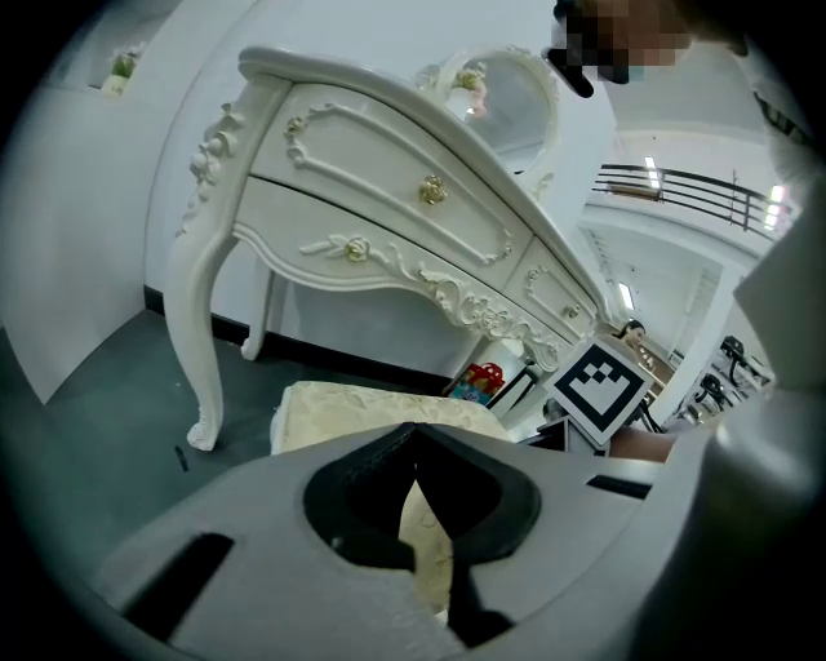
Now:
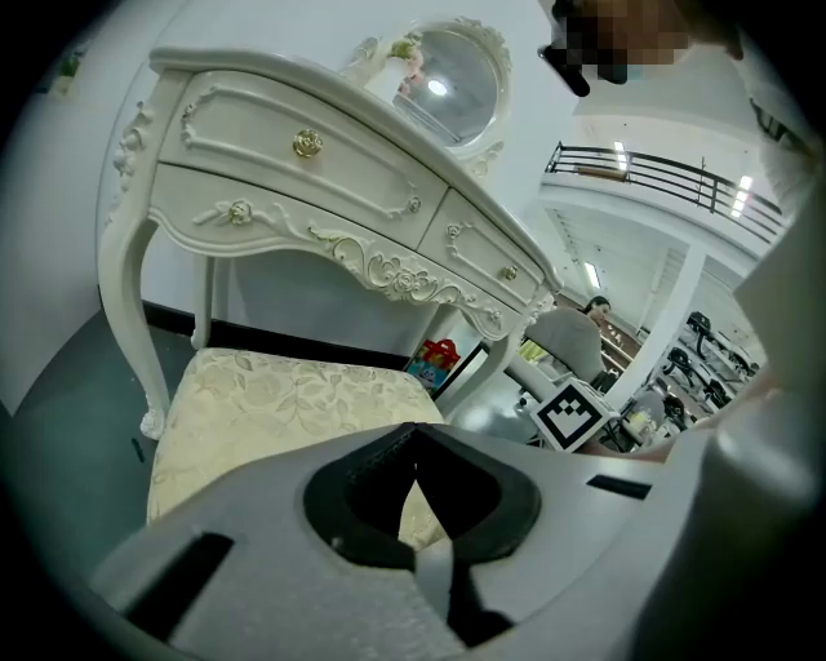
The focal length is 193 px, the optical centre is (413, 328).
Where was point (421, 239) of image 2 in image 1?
[506, 282]
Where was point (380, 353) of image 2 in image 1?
[423, 373]
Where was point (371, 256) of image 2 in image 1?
[464, 297]
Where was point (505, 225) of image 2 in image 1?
[573, 268]
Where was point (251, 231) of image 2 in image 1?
[362, 268]
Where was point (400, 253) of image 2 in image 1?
[488, 295]
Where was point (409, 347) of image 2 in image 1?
[452, 369]
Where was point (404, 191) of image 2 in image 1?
[499, 238]
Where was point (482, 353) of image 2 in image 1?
[525, 378]
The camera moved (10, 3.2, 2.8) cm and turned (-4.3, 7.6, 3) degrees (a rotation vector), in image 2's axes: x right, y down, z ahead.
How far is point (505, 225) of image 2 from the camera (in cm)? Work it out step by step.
Same point in image 1: (573, 268)
Lens distortion: too large to triangulate
Depth ≈ 32.3 cm
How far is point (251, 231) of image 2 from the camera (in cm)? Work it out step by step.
Same point in image 1: (362, 268)
Lens distortion: too large to triangulate
Depth ≈ 17.7 cm
